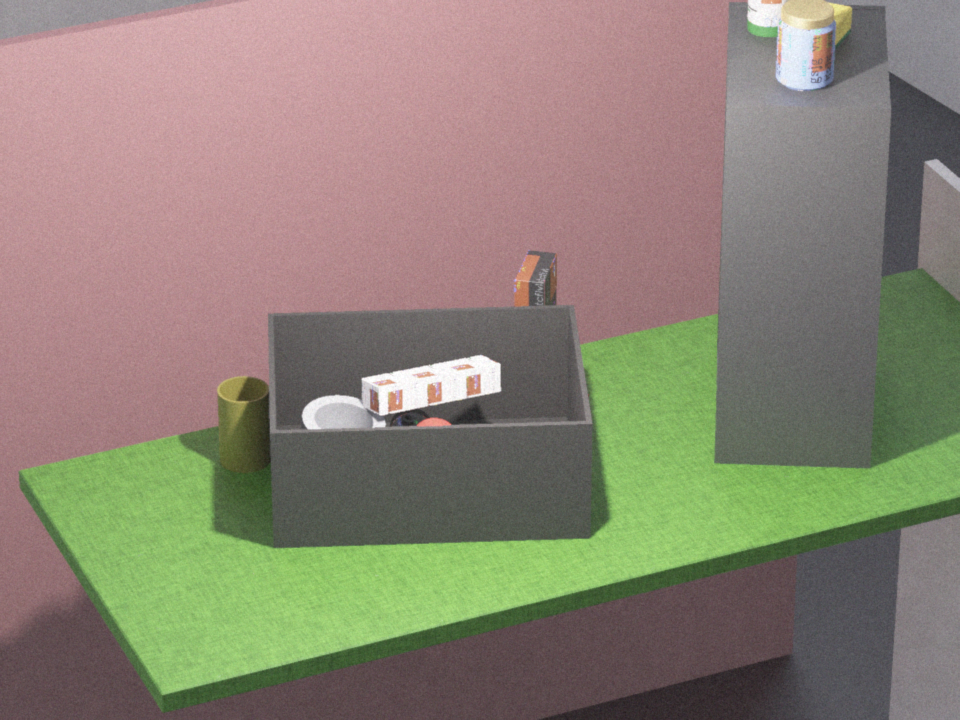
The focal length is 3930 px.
**Find the distance between the point at <710, 264> and the camera.**
5.87m.

**Find the distance between the jar seen at <806, 45> and the camera.**
4.85m.

**Find the distance between the mug seen at <244, 424> and the camera.**
5.06m.

**Find the distance between the box seen at <430, 385> and the camera.**
5.00m.

**Find the distance between the point at <746, 190> and the camera.**
4.91m.

**Find the distance between the point at <545, 416> and the camera.**
5.21m.

**How far away from the viewer does the point at <913, 326> sit?**
5.43m.

**Guess how far the point at <826, 361> is from the lens.**
5.03m.

